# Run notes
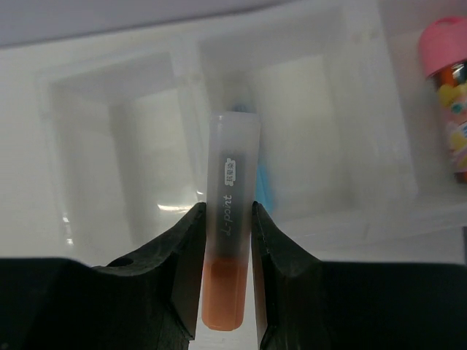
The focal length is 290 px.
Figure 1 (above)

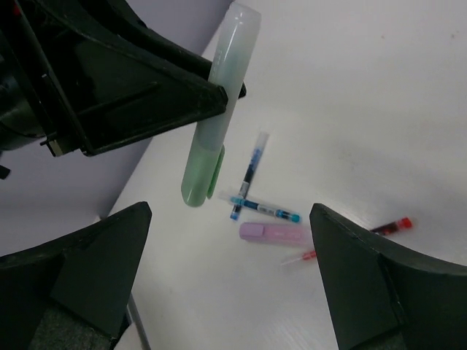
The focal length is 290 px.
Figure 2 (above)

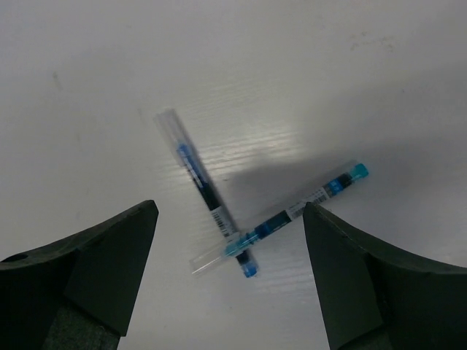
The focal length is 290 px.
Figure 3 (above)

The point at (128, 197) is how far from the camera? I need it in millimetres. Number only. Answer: 237
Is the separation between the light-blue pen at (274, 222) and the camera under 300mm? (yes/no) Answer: Yes
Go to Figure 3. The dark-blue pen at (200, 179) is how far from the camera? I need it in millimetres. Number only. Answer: 214
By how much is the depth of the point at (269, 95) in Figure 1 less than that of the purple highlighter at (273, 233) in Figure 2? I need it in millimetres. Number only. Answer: 94
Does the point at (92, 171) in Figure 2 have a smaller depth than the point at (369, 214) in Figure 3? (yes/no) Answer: No
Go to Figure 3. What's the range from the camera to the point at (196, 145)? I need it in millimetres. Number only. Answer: 217
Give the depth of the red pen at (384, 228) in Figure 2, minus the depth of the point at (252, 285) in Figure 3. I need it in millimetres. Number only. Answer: 49
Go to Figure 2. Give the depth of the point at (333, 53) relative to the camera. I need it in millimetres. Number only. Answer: 415
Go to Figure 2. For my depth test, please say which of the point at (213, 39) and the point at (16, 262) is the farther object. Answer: point at (213, 39)
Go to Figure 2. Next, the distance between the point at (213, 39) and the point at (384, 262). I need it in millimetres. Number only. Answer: 779
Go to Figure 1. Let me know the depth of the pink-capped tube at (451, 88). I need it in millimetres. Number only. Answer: 211
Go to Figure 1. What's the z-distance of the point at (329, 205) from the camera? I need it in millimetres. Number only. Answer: 254
